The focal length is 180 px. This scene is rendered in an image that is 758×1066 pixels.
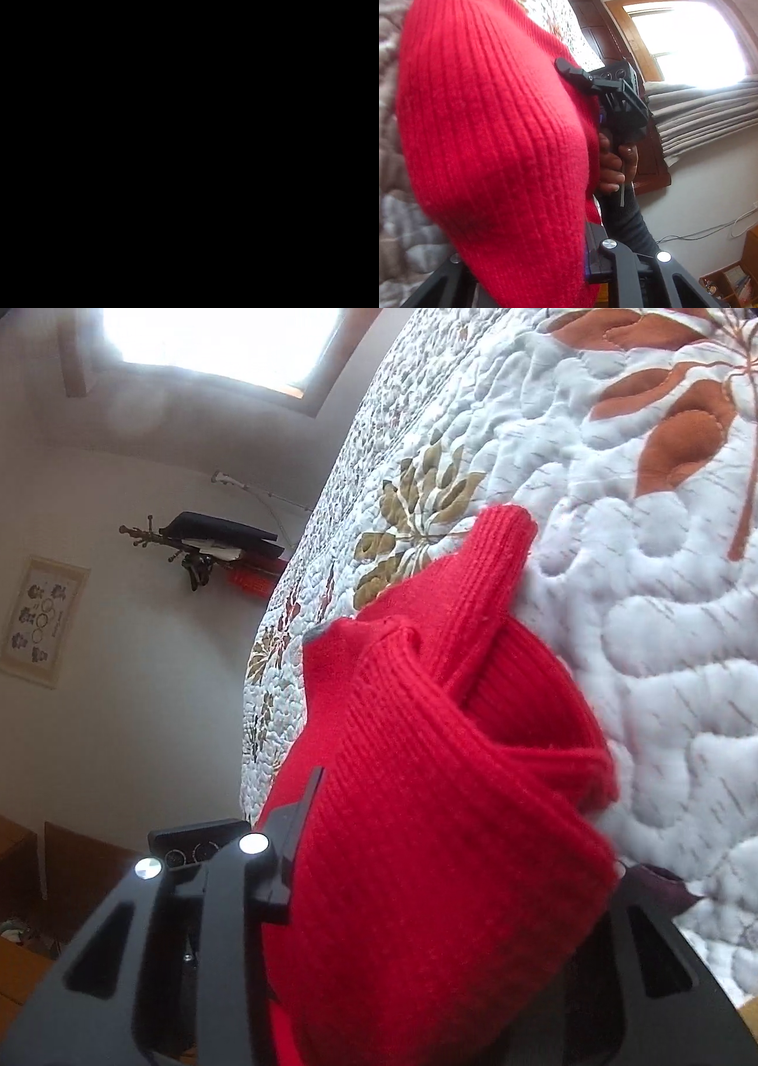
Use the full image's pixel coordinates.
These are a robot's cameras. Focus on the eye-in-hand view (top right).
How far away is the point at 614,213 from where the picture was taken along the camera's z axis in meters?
0.26

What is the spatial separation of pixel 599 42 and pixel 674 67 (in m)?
0.70

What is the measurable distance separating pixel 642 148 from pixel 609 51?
0.77 m

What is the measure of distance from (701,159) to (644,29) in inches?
49.70

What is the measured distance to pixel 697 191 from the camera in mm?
1132

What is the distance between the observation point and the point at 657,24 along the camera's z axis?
4.143 ft

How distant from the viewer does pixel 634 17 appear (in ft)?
4.34

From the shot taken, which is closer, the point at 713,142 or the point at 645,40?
the point at 713,142

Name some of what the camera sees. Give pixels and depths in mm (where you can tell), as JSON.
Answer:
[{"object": "bright window", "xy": [692, 40]}, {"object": "grey curtain", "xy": [706, 116], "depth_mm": 990}, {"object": "red ribbed knit garment", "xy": [488, 139]}]

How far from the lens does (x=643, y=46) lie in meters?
1.23

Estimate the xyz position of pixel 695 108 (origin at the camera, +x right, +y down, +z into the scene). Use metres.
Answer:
(0.913, -0.334, 1.037)

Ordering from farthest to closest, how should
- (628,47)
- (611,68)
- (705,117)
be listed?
(628,47)
(705,117)
(611,68)

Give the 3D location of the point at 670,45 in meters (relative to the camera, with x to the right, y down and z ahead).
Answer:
(0.943, -1.008, 1.243)

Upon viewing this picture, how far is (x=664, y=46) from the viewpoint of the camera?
1.26 meters

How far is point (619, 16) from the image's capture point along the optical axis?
123.6cm

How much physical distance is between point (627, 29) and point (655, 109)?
78.0cm

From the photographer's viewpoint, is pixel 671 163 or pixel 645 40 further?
pixel 645 40

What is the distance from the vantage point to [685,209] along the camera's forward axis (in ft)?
3.81
